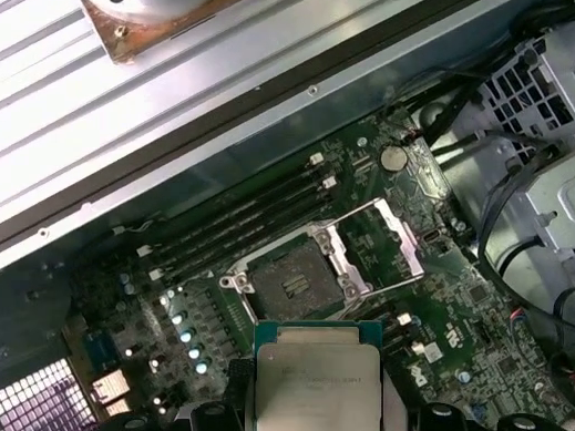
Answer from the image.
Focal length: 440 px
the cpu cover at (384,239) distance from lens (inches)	13
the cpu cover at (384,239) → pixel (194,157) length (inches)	8
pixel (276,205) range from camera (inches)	13
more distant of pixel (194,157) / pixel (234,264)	pixel (234,264)
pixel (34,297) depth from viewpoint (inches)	10
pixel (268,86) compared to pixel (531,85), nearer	pixel (268,86)
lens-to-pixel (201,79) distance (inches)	15
